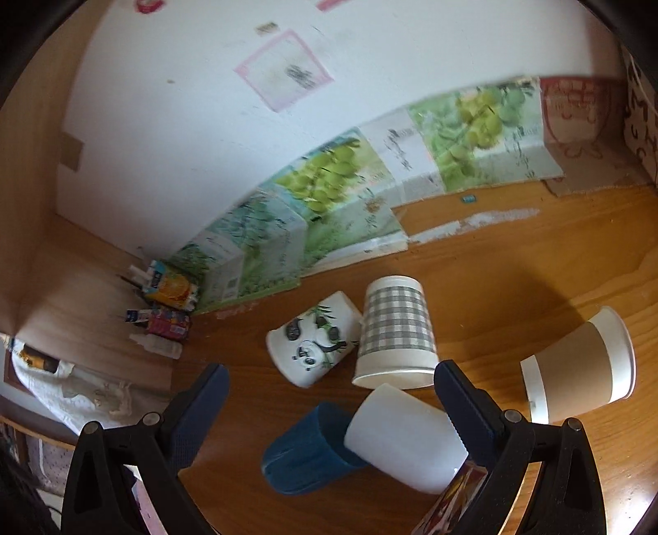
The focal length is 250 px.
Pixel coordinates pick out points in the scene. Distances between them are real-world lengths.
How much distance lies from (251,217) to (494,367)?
0.381 meters

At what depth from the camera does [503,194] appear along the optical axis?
0.219 meters

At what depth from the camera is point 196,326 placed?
1.654 ft

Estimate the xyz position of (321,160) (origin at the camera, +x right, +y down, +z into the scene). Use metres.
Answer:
(-0.015, -0.157, 0.281)

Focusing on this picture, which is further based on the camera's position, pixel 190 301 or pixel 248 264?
pixel 190 301

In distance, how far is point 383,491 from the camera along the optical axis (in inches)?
7.18

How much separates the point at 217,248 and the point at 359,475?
457mm

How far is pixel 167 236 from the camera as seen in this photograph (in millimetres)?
423

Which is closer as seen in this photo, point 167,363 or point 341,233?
point 341,233

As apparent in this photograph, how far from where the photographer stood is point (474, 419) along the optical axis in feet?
0.231

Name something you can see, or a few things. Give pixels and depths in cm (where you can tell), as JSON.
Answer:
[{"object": "checked paper cup", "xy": [394, 331], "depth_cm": 18.0}, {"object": "blue cup", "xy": [306, 448], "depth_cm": 18.2}, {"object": "white cup", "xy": [404, 438], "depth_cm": 15.0}, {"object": "brown-banded paper cup", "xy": [580, 371]}, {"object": "panda cup", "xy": [315, 340], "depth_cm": 22.5}]

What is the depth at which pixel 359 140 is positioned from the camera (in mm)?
250

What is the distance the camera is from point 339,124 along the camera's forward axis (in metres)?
0.233

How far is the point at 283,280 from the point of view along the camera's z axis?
1.221 feet

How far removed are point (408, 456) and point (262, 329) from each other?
0.278 meters

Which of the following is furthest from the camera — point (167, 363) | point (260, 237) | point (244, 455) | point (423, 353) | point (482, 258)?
point (167, 363)

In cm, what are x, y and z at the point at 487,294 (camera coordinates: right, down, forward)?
(14.2, 0.5, 20.3)

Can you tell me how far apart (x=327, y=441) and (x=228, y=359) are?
274 millimetres
